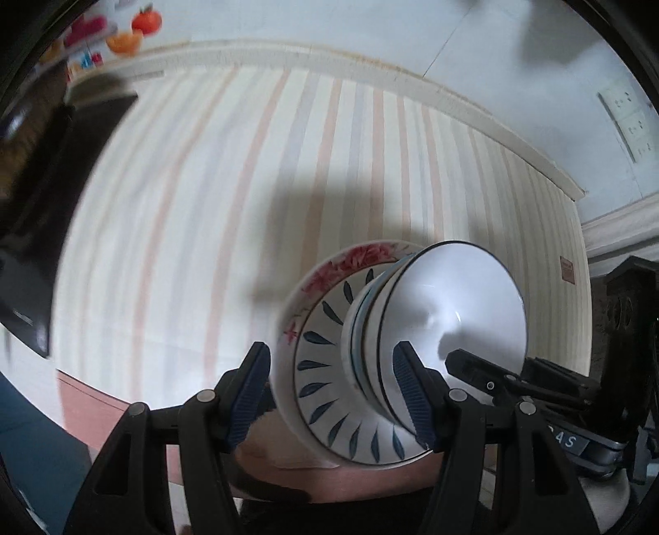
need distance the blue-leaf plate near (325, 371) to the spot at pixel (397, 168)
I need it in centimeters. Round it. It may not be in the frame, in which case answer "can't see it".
24 cm.
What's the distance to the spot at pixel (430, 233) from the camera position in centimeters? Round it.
27 cm.
